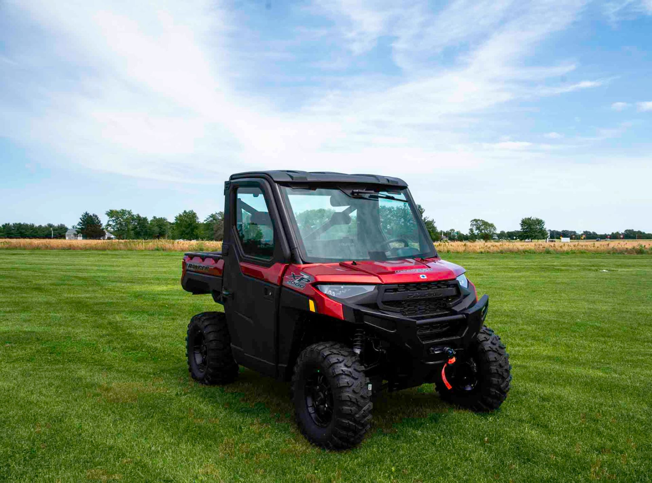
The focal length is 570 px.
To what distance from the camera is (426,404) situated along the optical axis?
6.24 meters

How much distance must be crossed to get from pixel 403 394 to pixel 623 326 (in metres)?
7.21

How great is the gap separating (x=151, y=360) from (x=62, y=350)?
176 cm

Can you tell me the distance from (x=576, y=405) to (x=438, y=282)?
98.0 inches

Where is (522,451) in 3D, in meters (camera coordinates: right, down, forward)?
(1.72, 1.84, 4.95)

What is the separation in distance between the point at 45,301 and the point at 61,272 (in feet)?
34.8

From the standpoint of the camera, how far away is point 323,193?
5688 mm

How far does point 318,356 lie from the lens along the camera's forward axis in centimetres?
495

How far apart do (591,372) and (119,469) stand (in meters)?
6.29

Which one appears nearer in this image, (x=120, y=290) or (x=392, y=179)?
(x=392, y=179)

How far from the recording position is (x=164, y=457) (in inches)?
188

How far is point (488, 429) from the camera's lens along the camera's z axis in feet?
17.9

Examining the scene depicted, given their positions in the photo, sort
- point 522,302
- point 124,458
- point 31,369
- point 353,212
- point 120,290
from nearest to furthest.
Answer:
point 124,458 → point 353,212 → point 31,369 → point 522,302 → point 120,290

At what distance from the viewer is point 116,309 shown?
14.0 m

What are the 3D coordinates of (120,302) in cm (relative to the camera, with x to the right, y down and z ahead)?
(-558, 165, 1539)

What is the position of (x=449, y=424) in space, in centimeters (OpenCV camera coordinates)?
(122, 180, 557)

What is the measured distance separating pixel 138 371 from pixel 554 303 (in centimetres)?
1144

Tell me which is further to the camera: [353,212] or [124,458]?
[353,212]

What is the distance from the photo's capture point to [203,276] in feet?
23.1

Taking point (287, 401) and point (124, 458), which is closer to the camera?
point (124, 458)

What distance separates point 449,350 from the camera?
5.11 m

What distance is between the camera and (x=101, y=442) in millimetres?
5086

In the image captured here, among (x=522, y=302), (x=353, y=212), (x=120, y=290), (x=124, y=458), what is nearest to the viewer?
(x=124, y=458)
